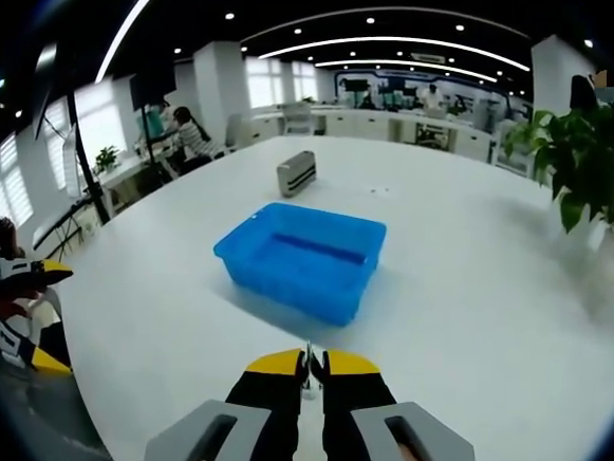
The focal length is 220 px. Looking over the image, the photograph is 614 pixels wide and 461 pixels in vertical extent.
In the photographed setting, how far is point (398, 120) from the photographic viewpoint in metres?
2.31

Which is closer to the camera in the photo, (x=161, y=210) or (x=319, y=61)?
(x=161, y=210)

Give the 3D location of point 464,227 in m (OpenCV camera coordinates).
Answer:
(0.272, -0.008, 0.318)

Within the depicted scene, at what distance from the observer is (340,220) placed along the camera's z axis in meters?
0.27

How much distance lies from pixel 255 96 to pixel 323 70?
2.29 m

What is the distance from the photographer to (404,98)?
4.39m

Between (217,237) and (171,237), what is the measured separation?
10.8 cm

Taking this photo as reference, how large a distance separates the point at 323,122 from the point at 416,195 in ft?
8.93

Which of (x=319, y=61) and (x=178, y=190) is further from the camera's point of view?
(x=319, y=61)

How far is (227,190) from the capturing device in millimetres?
526

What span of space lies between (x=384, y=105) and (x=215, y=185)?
5.58m

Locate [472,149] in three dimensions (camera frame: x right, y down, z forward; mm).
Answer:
(1760, -896, 1792)

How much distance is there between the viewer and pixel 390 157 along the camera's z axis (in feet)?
2.19

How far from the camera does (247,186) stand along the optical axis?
534 mm

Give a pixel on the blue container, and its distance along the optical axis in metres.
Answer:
[303, 258], 0.288 metres

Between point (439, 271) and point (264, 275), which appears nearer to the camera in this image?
point (264, 275)

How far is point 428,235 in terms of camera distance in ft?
1.01

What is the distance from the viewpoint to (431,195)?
42.3cm
